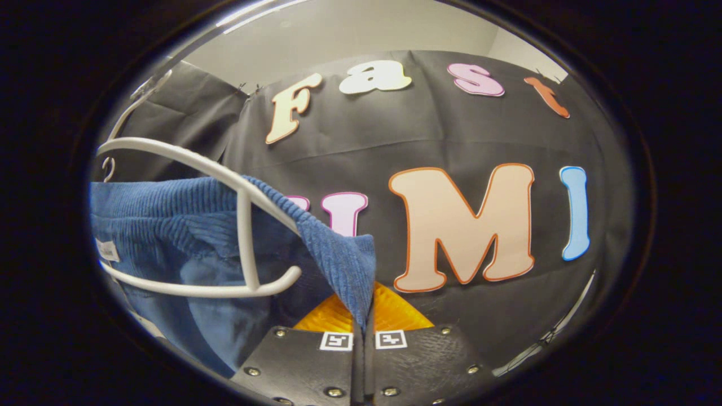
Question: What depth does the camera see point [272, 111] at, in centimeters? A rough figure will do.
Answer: It's 59 cm away.

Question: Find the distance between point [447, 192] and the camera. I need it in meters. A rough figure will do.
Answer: Roughly 0.35 m from the viewpoint.

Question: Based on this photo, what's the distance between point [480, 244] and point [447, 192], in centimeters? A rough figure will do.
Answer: I'd say 15 cm.

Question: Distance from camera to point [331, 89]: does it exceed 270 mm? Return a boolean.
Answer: True

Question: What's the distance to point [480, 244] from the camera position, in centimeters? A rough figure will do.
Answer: 32 cm or so.

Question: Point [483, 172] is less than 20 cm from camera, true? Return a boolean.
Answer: False

